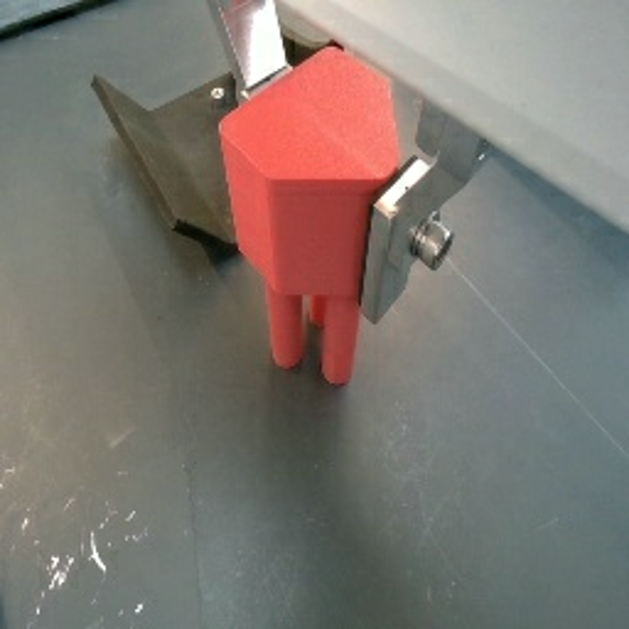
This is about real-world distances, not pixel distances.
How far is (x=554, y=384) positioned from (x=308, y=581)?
0.140 metres

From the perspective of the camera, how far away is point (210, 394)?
0.188 m

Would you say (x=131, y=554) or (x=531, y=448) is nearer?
(x=131, y=554)

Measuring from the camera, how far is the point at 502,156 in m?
0.268

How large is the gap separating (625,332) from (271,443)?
193 mm

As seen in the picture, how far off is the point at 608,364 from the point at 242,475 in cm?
18.9

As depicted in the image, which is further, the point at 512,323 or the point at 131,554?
the point at 512,323

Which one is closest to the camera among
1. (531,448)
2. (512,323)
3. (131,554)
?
(131,554)

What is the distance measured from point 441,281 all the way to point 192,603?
17.2 cm

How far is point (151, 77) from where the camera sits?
30.6 centimetres

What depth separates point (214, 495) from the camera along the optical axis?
167 mm

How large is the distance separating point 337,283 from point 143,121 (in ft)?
0.604

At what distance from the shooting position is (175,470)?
0.564ft

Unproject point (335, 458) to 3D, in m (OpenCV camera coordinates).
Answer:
(0.013, 0.049, 0.175)

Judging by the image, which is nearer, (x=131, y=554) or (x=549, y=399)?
(x=131, y=554)

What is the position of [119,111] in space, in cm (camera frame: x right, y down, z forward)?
(-11.2, -9.1, 22.6)

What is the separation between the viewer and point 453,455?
175 mm

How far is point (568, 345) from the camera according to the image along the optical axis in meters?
0.201

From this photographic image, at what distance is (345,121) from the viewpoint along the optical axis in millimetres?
124

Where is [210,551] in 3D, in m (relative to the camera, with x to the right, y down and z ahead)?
(-0.040, 0.074, 0.158)

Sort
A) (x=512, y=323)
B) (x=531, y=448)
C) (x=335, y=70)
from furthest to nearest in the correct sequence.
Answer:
(x=512, y=323), (x=531, y=448), (x=335, y=70)

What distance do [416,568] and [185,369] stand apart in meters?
0.126

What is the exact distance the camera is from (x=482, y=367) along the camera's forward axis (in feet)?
0.640
